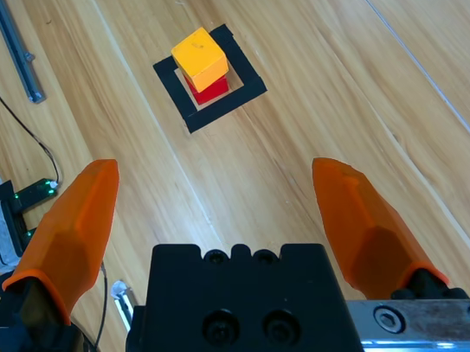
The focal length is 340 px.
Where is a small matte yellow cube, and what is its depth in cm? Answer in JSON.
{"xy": [199, 57], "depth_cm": 32.6}
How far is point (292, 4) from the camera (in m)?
0.405
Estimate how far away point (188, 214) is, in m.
0.380
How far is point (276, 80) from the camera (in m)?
0.391
